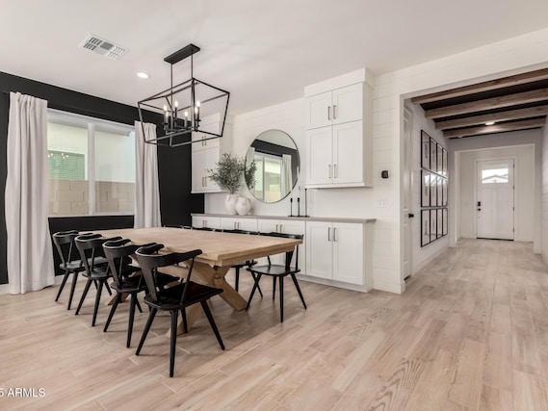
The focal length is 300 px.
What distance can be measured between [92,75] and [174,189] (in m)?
2.34

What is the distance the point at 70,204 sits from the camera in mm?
4479

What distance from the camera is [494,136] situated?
7.01 meters

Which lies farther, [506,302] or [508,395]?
[506,302]

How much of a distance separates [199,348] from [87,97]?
13.8ft

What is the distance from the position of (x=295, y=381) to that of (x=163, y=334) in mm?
1272

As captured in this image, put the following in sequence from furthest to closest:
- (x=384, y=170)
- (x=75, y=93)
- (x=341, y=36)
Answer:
(x=75, y=93), (x=384, y=170), (x=341, y=36)

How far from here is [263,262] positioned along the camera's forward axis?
15.9 ft

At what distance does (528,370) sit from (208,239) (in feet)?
9.10

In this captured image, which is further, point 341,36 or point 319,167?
point 319,167

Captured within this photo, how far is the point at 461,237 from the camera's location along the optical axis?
340 inches

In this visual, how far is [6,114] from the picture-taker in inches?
153

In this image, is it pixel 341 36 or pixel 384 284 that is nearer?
pixel 341 36

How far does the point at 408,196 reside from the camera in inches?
168

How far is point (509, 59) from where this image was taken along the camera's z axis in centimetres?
286

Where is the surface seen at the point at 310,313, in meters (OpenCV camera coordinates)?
(0.38, 1.10, 2.99)

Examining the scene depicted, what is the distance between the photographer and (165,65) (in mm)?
3610

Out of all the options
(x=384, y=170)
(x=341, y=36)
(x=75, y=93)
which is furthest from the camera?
(x=75, y=93)

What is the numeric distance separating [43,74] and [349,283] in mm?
4763

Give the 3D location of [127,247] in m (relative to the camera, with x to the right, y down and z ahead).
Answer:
(-1.17, 0.34, 2.42)

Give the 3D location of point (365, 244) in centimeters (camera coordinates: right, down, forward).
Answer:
(115, 48, 366)

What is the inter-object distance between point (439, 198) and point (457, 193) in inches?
87.0

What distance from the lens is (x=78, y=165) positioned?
4.58 meters
